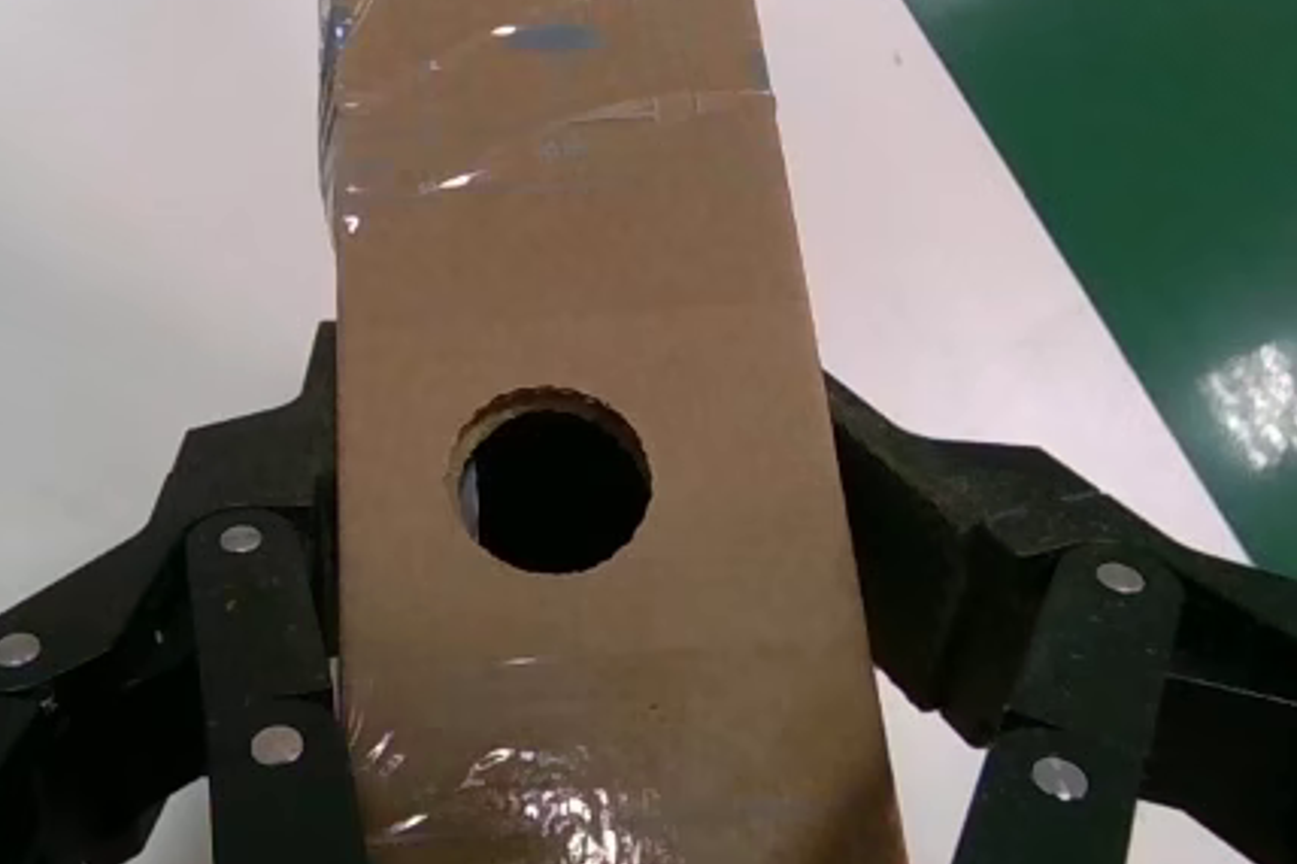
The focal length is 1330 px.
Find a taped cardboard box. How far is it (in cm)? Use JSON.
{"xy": [604, 641], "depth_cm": 12.0}
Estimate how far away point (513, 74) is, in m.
0.142
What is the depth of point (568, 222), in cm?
13.6
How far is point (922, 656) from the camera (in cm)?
12.9
